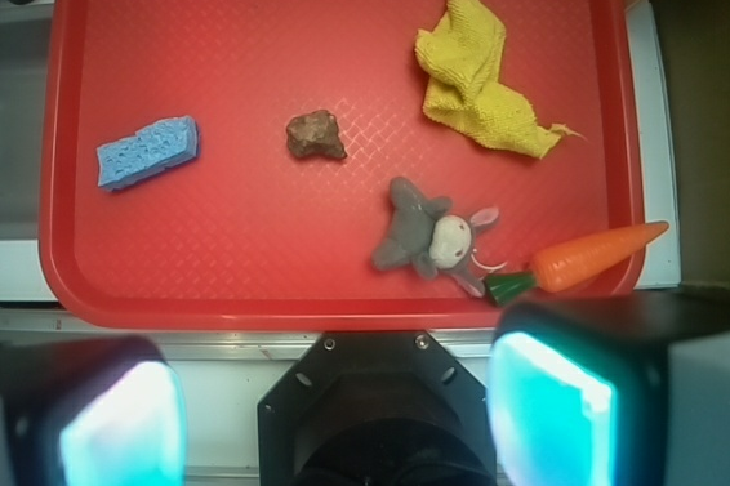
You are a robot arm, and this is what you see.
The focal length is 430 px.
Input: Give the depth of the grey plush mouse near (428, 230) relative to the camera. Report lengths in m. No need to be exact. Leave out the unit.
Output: 0.26
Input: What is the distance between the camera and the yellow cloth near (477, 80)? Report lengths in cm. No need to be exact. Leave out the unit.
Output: 26
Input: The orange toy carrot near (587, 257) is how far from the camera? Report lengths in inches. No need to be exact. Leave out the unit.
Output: 11
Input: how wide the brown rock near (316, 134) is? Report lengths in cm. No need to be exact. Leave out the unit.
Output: 3
